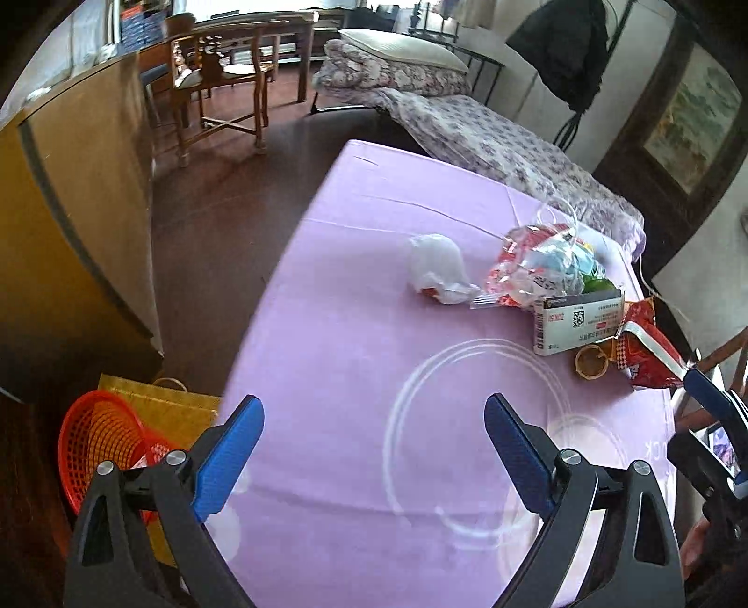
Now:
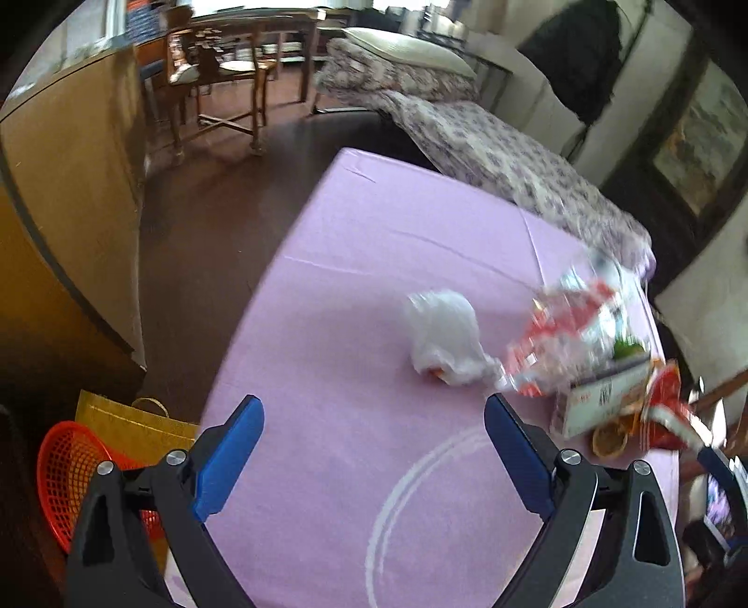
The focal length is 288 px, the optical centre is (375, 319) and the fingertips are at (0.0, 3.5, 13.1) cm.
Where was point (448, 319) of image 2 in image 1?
[440, 253]
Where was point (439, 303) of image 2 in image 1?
[432, 241]
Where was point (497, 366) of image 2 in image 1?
[481, 291]
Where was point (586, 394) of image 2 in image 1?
[560, 315]
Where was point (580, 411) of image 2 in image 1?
[557, 329]
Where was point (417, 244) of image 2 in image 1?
[414, 209]
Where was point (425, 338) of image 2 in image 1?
[421, 265]
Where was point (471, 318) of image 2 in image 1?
[458, 255]
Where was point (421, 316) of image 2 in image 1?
[417, 250]
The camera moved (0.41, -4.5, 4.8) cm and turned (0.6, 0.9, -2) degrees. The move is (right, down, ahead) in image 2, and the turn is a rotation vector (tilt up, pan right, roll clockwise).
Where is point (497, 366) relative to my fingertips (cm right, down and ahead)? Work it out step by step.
Match in image 1: (481, 291)
Lens distortion: too large to triangulate
Estimated depth ≈ 17.1 cm
Right of the camera ≈ 7.8 cm
Down from the camera ≈ 3.1 cm
Offset = (right, down, depth) - fingertips = (7.8, 3.1, 17.1) - (0.0, 3.5, 13.1) = (7.8, -0.4, 4.0) cm
Is that point where the fingertips would close? no
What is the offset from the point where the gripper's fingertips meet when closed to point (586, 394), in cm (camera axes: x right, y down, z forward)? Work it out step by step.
Match in image 1: (560, 315)
Lens distortion: too large to triangulate
Estimated depth ≈ 14.4 cm
Right of the camera ≈ 13.6 cm
Down from the camera ≈ 4.8 cm
Offset = (right, down, depth) - fingertips = (13.6, 4.8, 14.4) - (0.0, 3.5, 13.1) = (13.6, 1.3, 1.3) cm
Is that point where the fingertips would close? no
